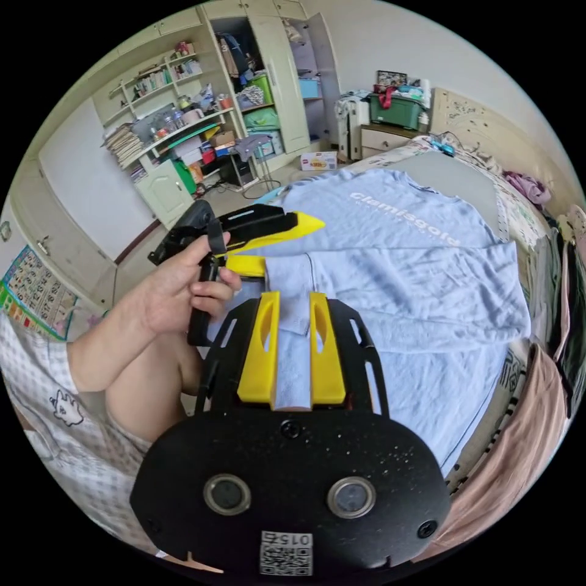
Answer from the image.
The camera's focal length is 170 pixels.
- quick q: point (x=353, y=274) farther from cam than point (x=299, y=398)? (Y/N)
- Y.
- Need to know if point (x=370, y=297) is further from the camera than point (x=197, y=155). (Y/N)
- N.
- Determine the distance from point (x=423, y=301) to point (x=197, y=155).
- About 2372 millimetres.
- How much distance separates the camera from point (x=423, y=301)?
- About 219 millimetres.
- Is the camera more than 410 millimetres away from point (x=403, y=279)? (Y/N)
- N.
